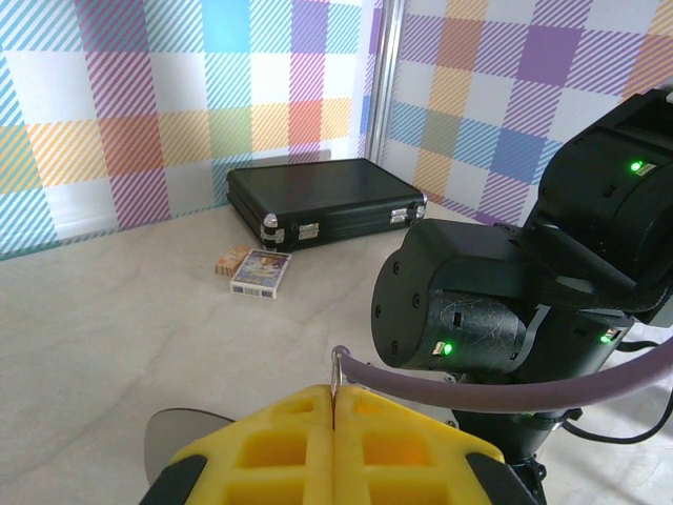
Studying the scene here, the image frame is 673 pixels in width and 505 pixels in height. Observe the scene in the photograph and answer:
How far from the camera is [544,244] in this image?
20.2 centimetres

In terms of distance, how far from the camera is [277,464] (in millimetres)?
71

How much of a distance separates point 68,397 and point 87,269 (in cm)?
22.6

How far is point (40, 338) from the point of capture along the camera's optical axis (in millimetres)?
436

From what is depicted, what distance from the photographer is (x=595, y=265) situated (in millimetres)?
192

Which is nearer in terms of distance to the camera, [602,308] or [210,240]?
[602,308]

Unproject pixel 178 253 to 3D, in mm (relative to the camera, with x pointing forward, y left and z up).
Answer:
(605, 223, 1)

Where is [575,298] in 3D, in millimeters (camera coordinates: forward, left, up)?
(173, -103, -19)

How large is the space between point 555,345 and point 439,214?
64.1 centimetres

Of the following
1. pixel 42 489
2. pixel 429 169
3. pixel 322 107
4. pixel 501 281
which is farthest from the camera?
pixel 429 169

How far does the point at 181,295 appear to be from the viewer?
519 mm

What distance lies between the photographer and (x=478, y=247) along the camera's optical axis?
6.94 inches

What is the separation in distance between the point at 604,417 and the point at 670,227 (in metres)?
0.331

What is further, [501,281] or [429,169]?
[429,169]

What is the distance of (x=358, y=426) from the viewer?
72mm

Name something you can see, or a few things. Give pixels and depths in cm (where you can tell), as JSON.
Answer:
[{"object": "keyring", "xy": [335, 367]}, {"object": "black rectangular case", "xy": [325, 195], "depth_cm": 66.7}, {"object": "small printed card packet", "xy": [260, 273], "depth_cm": 54.6}]

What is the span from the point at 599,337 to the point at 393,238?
0.518m

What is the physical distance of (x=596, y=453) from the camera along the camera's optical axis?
37.0 centimetres
